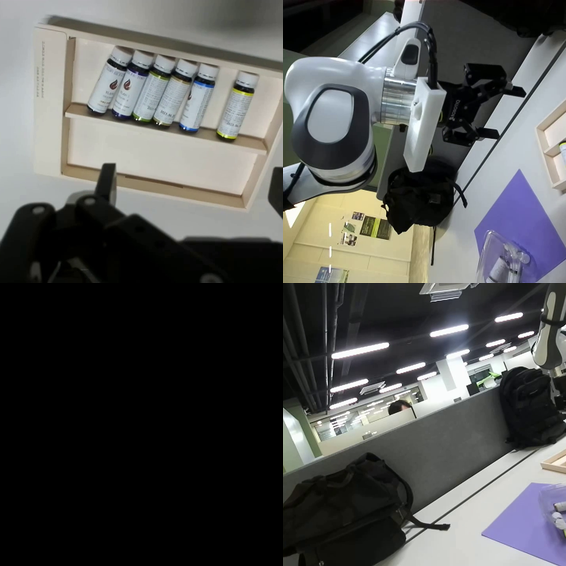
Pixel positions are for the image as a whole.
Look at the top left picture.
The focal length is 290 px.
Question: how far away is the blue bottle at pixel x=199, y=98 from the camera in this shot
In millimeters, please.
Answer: 322mm

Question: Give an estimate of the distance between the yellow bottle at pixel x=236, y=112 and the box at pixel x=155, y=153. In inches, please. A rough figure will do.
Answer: 4in

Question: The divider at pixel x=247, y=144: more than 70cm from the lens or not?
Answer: no

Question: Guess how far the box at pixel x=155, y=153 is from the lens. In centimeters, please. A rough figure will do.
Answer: 37cm

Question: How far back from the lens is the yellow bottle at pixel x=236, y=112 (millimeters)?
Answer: 325mm

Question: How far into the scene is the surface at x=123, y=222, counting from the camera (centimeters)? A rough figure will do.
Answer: 9cm

